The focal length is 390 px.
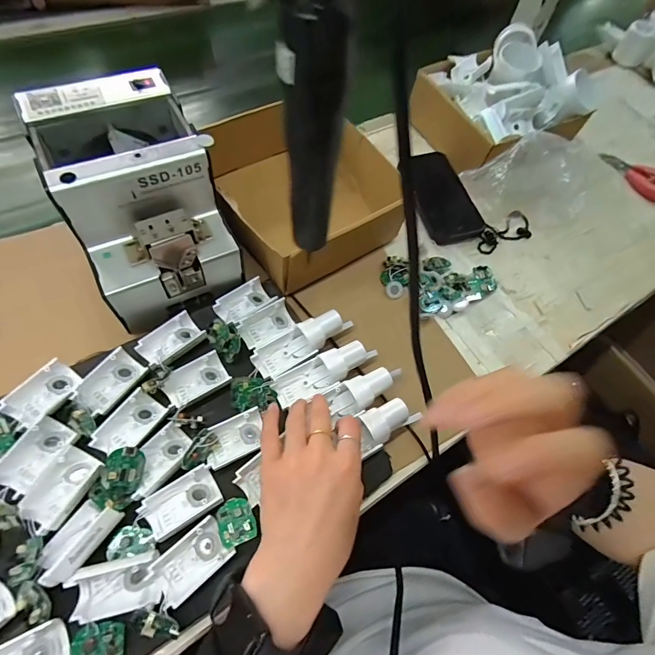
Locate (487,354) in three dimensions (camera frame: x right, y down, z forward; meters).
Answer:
(0.177, 0.030, 0.431)

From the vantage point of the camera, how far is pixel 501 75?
0.55m

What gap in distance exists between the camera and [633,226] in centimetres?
55.1

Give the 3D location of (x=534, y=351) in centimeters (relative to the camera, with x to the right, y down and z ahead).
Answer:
(23.3, 2.7, 43.8)

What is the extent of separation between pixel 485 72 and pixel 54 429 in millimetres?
702

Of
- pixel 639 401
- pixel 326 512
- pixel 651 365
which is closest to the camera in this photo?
pixel 326 512

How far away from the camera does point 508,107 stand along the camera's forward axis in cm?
52.0

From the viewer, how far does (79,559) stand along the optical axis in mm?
276

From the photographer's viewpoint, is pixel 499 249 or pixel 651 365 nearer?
pixel 499 249

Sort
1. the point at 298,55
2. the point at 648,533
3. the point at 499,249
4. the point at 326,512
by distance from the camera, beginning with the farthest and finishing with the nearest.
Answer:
the point at 499,249
the point at 648,533
the point at 326,512
the point at 298,55

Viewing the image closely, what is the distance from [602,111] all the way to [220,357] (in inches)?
30.20

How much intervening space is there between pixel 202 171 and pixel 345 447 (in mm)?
263

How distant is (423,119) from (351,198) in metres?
0.18

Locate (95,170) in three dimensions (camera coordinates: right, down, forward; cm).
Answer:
(-18.2, -12.3, 30.5)

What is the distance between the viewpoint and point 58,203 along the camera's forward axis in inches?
11.80

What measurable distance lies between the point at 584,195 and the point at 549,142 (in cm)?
9.5

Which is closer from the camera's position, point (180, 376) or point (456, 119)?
point (180, 376)

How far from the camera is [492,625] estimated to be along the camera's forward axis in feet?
0.83

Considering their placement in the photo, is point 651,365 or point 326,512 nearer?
point 326,512

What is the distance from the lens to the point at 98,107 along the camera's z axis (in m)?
0.34

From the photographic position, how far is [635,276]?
489 millimetres

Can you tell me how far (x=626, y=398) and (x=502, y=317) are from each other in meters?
0.38

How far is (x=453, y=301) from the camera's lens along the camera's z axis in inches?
17.73
